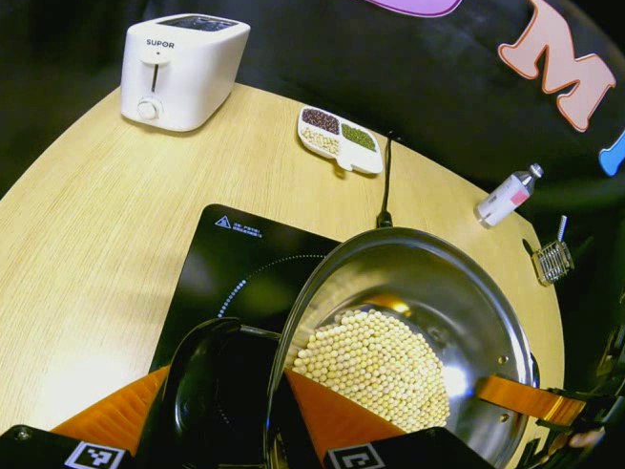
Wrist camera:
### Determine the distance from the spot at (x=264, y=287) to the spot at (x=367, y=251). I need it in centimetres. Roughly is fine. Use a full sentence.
The segment joining the spot at (x=264, y=287) and the spot at (x=367, y=251) has a length of 8 centimeters.

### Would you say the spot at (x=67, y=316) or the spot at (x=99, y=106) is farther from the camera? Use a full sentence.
Of the spot at (x=67, y=316) and the spot at (x=99, y=106), the one with the larger depth is the spot at (x=99, y=106).

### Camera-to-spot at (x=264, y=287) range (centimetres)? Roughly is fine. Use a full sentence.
In this image, the depth of the spot at (x=264, y=287) is roughly 22 centimeters.

